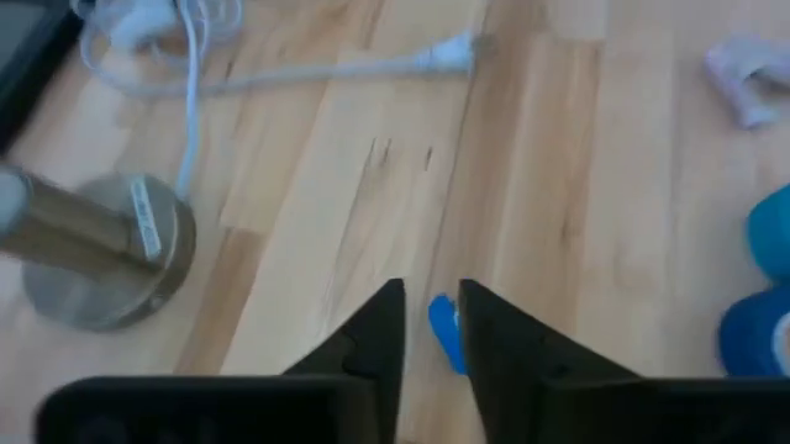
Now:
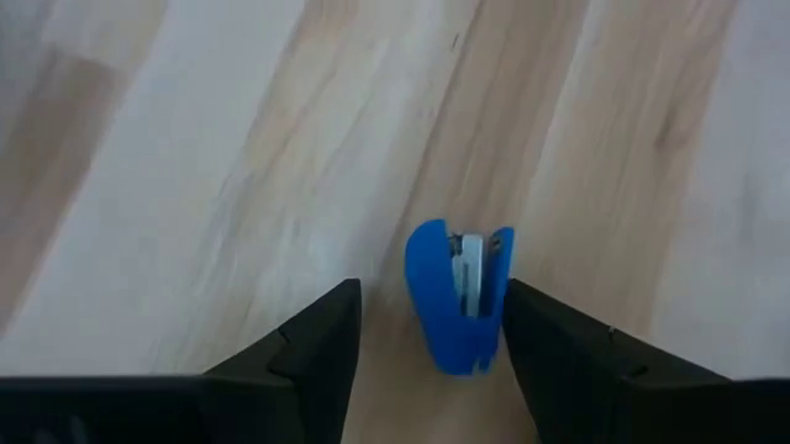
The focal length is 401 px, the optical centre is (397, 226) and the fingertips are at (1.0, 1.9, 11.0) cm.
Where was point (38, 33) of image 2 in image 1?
[218, 220]
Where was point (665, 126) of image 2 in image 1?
[565, 223]
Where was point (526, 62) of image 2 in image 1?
[483, 196]
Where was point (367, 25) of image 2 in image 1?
[394, 188]
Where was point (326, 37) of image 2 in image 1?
[373, 197]
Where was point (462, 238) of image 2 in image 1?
[456, 301]
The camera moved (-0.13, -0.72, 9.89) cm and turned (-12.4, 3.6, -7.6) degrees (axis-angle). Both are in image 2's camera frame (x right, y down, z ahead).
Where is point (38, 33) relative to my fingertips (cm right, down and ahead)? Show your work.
In image 1: (218, 220)
Lens distortion: small
With the camera's turn undone = (218, 220) rotated by (12.4, -3.6, 7.6) degrees = (189, 103)
Parallax in x = 189 - 38 = 151 px
Pixels from centre = 189 - 397 = -208 px
Depth = (focal length * move right - pixels from centre * move ahead) / parallax = (401 * (-0.13) - (-208) * 9.89) / 151 = (-52.13 - (-2057.12)) / 151 = 2004.99 / 151 = 13.3 cm
Right of the camera = (x - centre x) * depth / focal length = (38 - 397) * 13.3 / 401 = -11.9 cm
Down from the camera = (y - centre y) * depth / focal length = (33 - 226) * 13.3 / 401 = -6.4 cm
Offset = (right, down, depth) - fingertips = (-11.9, -6.4, 13.3) - (1.0, 1.9, 11.0) = (-12.9, -8.3, 2.3) cm
Would closing now pinch that exact spot? no
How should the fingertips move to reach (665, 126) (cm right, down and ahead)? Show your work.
In image 1: (565, 223)
Lens distortion: small
With the camera's turn undone = (565, 223) rotated by (12.4, -3.6, 7.6) degrees = (544, 157)
Parallax in x = 544 - 665 = -121 px
Pixels from centre = 544 - 397 = 147 px
Depth = (focal length * move right - pixels from centre * move ahead) / parallax = (401 * (-0.13) - 147 * 9.89) / (-121) = (-52.13 - 1453.83) / (-121) = -1505.96 / (-121) = 12.4 cm
Right of the camera = (x - centre x) * depth / focal length = (665 - 397) * 12.4 / 401 = 8.3 cm
Down from the camera = (y - centre y) * depth / focal length = (126 - 226) * 12.4 / 401 = -3.1 cm
Offset = (right, down, depth) - fingertips = (8.3, -3.1, 12.4) - (1.0, 1.9, 11.0) = (7.3, -5.0, 1.4) cm
Would closing now pinch that exact spot? no
